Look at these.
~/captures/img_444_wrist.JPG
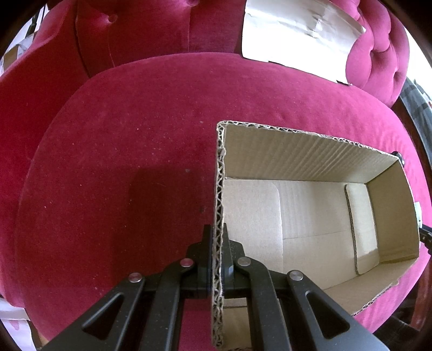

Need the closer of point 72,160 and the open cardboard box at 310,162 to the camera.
It looks like the open cardboard box at 310,162 is nearer.
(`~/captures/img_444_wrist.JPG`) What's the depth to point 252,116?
186 millimetres from the camera.
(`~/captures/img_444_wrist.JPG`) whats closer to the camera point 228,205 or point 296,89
That would be point 228,205.
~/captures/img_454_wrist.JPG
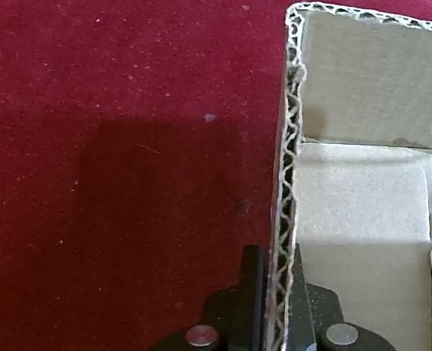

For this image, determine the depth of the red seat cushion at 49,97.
169 millimetres, roughly.
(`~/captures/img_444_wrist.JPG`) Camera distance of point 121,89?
Depth: 211 millimetres.
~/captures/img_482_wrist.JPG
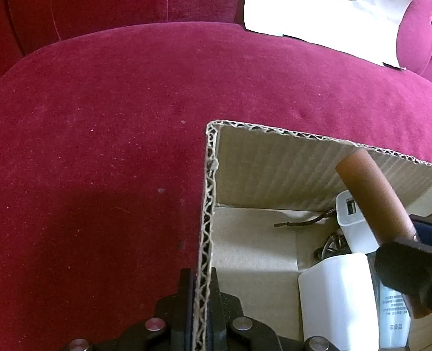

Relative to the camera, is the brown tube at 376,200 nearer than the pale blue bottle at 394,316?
yes
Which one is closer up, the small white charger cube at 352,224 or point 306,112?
That's the small white charger cube at 352,224.
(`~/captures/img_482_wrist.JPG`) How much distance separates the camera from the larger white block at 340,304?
Maybe 88 millimetres.
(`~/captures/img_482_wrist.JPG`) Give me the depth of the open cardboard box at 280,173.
Estimated at 121 millimetres.
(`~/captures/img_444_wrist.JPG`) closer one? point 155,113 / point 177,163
Closer: point 177,163
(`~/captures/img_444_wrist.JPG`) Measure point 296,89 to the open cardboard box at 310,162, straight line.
They're about 187 millimetres apart.
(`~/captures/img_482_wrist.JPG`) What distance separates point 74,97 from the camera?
203 millimetres, roughly.
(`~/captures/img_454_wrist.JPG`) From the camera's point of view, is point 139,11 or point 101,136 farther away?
That's point 139,11.
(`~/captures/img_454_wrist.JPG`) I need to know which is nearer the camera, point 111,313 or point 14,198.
Point 111,313, by the look of it.
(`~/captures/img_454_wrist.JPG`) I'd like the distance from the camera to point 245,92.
The camera is 160 millimetres from point 245,92.
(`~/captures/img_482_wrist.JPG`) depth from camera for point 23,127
Its depth is about 181 millimetres.
